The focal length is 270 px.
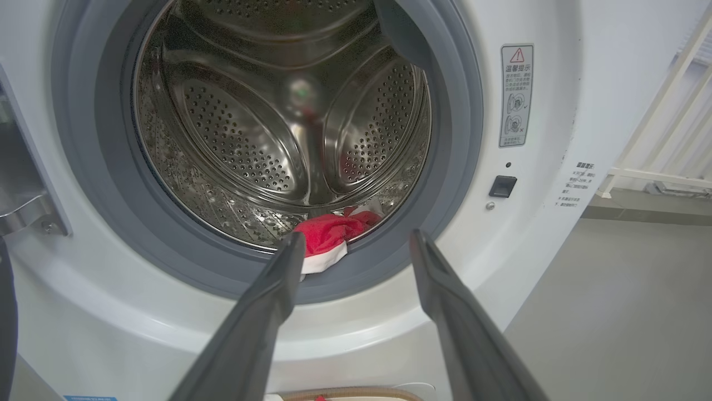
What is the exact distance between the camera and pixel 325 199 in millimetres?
622

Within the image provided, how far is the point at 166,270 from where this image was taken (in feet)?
0.83

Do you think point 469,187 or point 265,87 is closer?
point 469,187

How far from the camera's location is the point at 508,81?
211 mm

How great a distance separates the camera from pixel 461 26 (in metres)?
0.18

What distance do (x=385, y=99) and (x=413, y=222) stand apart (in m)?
0.33

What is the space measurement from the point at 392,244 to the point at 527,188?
147 mm

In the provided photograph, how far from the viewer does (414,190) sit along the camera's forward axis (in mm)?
300

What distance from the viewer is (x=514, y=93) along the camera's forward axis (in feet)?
0.71

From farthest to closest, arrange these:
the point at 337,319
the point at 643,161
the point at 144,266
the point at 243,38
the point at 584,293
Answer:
1. the point at 643,161
2. the point at 584,293
3. the point at 243,38
4. the point at 337,319
5. the point at 144,266

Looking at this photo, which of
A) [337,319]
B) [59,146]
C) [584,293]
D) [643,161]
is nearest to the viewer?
[59,146]

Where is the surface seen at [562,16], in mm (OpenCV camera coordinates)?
(144, -126, 182)

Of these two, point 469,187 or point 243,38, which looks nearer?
point 469,187

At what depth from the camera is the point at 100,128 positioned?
0.19m

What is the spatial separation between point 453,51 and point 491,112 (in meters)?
0.06

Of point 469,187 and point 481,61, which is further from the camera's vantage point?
point 469,187

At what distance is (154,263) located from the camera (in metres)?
0.25

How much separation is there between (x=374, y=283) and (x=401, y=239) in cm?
6.1

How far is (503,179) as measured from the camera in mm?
259

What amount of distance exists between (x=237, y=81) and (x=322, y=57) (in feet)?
0.51

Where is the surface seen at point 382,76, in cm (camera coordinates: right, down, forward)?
(4.8, -22.3, 50.5)

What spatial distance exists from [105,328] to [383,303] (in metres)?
0.30

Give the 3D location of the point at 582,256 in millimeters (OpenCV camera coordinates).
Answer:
(874, 239, 1021)
